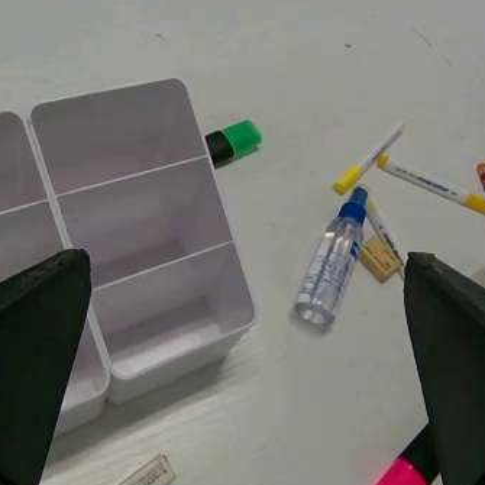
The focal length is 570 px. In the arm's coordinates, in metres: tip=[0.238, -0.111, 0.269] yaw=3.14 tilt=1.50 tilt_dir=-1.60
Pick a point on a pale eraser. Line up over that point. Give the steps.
Pale eraser: at (148, 482)
Where the gripper would land: (134, 452)
Error right in the picture ≈ 0.007 m
Error up in the picture ≈ -0.021 m
Picture right, in the arm's axes = (cos(yaw), sin(yaw)) = (cos(3.14), sin(3.14)) = (-1.000, 0.002)
Picture up, in the arm's axes = (-sin(yaw), cos(yaw)) = (-0.002, -1.000)
Move = error right * picture right + error up * picture up = 0.007 * (-1.000, 0.002) + (-0.021) * (-0.002, -1.000) = (-0.007, 0.021) m
Target = tip + move = (0.238, -0.111) + (-0.007, 0.021) = (0.231, -0.090) m
Distance to move = sqrt((-0.007)^2 + 0.021^2) = 0.022 m
Lined up before the move (within 0.02 m)? 0.022 >= 0.02, so no
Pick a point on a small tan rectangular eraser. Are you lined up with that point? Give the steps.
Small tan rectangular eraser: at (380, 259)
Where the gripper would land: (134, 452)
Error right in the picture ≈ 0.178 m
Error up in the picture ≈ 0.156 m
Picture right, in the arm's axes = (cos(yaw), sin(yaw)) = (cos(3.14), sin(3.14)) = (-1.000, 0.002)
Picture up, in the arm's axes = (-sin(yaw), cos(yaw)) = (-0.002, -1.000)
Move = error right * picture right + error up * picture up = 0.178 * (-1.000, 0.002) + 0.156 * (-0.002, -1.000) = (-0.178, -0.156) m
Target = tip + move = (0.238, -0.111) + (-0.178, -0.156) = (0.060, -0.267) m
Distance to move = sqrt((-0.178)^2 + (-0.156)^2) = 0.237 m
Lined up (within 0.02 m)? 0.237 >= 0.02, so no
